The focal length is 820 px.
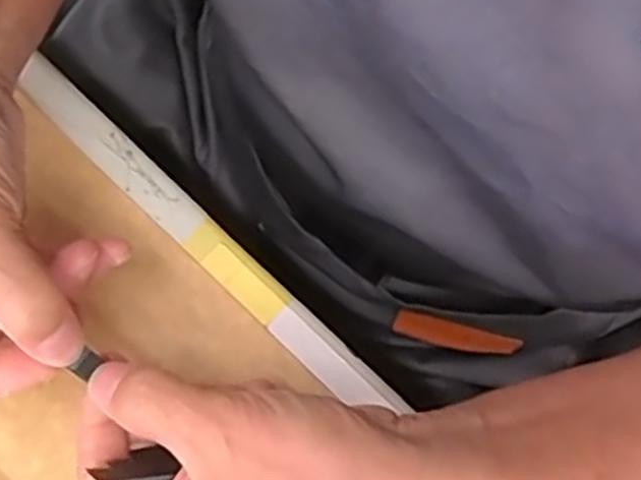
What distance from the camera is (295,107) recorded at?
1.090 feet

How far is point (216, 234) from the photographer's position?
32.5cm

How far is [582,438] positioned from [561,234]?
0.07 metres

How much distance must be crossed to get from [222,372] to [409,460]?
3.75 inches

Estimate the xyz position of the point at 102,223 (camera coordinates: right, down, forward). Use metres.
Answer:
(-0.087, -0.007, 0.322)

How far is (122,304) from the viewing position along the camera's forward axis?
313 millimetres

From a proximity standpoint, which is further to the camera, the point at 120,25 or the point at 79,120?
the point at 120,25

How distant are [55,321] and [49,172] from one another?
0.296 feet

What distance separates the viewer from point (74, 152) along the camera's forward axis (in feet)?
1.06

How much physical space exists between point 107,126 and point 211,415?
14.7 cm

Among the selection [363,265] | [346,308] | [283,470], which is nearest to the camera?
[283,470]

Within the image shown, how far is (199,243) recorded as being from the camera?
324 millimetres

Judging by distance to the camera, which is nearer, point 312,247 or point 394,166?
point 394,166

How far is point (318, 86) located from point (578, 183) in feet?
0.36

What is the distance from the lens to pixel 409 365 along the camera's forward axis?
505 millimetres

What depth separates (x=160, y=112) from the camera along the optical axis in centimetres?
49.1

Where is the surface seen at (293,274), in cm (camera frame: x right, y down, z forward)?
(-1.6, 2.0, 47.9)

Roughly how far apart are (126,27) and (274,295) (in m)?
0.25

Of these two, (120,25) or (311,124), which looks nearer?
(311,124)

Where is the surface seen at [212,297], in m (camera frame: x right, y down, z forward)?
(-0.042, 0.022, 0.317)

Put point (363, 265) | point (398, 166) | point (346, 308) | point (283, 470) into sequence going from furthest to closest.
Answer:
point (346, 308) > point (363, 265) > point (398, 166) > point (283, 470)

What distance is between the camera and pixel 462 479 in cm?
24.1

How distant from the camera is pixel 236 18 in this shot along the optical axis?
1.035 feet
